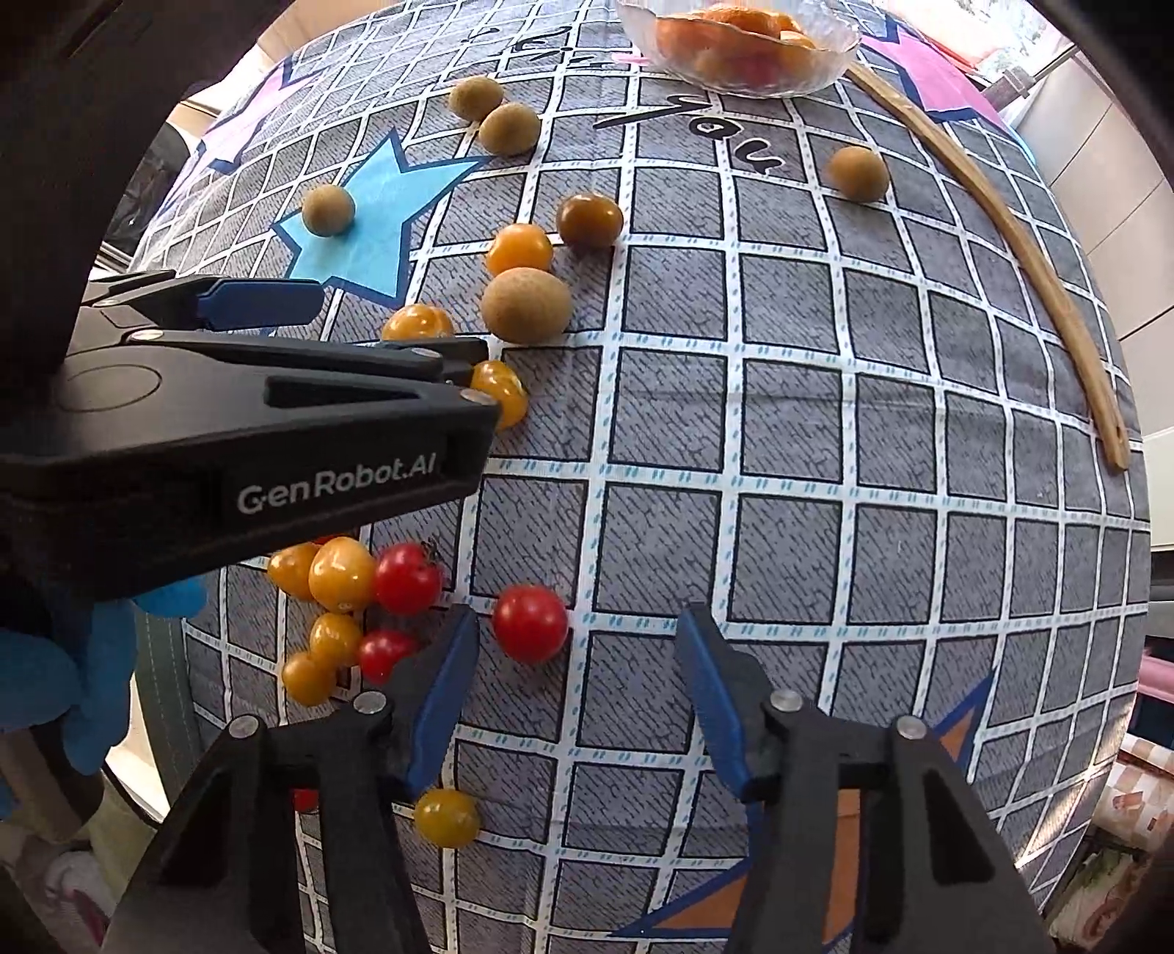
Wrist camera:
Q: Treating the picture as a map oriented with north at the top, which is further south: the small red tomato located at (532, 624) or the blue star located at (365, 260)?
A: The small red tomato.
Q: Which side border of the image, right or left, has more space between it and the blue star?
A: Right.
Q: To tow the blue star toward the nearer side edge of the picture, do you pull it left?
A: Yes.
